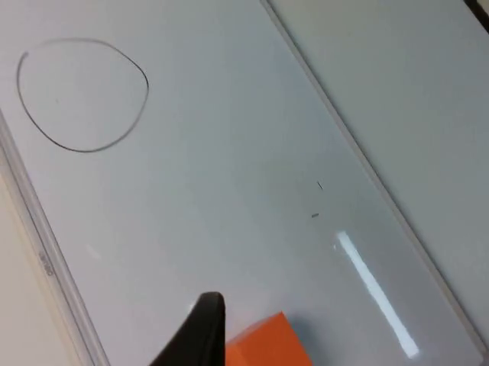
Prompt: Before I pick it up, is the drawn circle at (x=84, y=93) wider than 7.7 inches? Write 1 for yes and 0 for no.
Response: 0

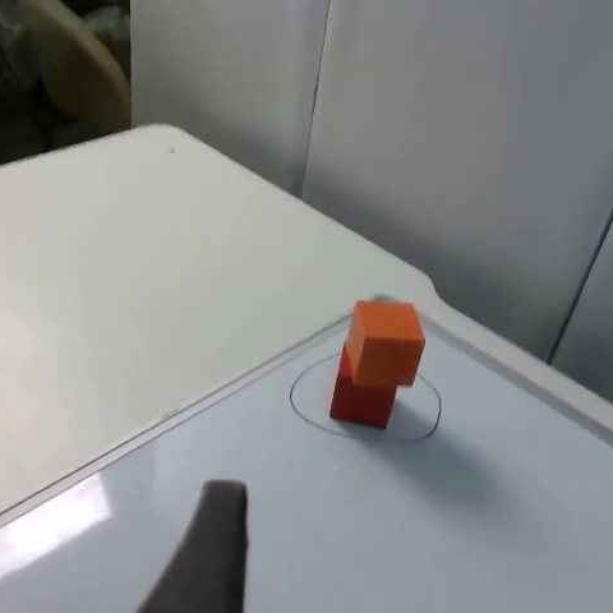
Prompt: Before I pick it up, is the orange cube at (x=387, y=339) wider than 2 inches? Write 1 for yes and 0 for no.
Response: 1

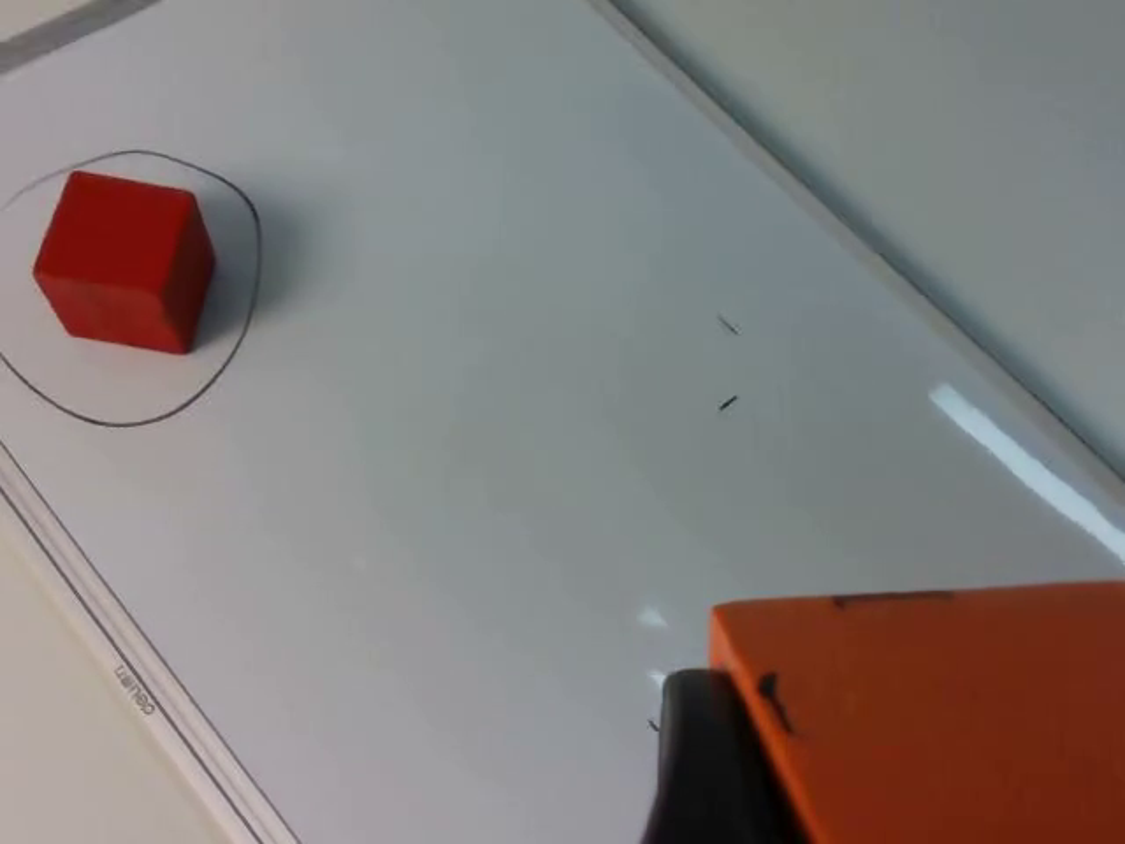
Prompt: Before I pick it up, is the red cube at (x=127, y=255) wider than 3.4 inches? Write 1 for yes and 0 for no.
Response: 0

